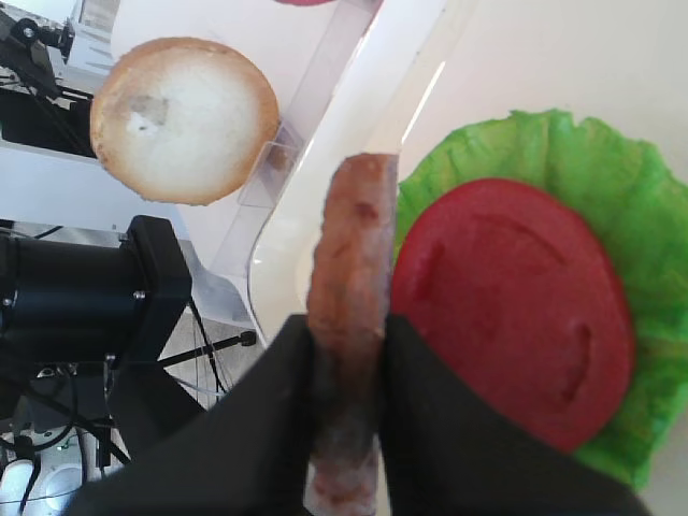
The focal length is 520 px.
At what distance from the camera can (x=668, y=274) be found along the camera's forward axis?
130 mm

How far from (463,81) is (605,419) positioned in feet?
0.46

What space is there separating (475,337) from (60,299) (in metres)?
0.33

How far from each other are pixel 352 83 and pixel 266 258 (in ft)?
0.33

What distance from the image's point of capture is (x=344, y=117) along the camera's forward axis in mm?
249

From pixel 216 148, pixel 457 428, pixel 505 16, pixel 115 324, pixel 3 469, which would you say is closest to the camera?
pixel 457 428

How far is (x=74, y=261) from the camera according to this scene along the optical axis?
1.305ft

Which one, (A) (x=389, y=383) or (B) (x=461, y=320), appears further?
(B) (x=461, y=320)

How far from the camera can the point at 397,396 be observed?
0.09 metres

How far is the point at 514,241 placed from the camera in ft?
0.51

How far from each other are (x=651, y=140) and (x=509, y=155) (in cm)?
4.1

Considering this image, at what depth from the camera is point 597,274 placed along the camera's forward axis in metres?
0.14

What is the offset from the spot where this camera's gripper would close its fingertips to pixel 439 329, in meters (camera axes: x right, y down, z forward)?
(0.031, 0.004, 0.050)

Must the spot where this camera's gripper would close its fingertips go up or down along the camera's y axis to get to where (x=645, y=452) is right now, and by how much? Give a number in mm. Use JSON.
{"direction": "down", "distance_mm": 26}

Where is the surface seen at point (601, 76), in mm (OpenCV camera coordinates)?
(83, -54, 174)

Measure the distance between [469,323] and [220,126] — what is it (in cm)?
18.6

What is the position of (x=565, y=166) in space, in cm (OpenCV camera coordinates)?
(6.5, -2.2, 15.6)

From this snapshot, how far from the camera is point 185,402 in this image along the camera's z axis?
43.8cm

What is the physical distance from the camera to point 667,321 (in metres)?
0.13

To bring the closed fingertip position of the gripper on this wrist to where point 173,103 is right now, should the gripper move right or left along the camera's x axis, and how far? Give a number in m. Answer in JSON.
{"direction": "left", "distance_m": 0.087}

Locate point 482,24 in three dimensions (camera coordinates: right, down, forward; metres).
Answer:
(0.055, -0.088, 0.214)

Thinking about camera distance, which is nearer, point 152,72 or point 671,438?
point 671,438

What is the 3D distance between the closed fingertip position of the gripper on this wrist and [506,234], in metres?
0.07

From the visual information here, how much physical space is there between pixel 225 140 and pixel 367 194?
200 mm

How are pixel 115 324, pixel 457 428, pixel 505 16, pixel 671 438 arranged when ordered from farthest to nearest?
pixel 115 324 → pixel 505 16 → pixel 671 438 → pixel 457 428

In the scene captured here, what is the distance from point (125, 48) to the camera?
569 mm

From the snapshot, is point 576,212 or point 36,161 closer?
point 576,212
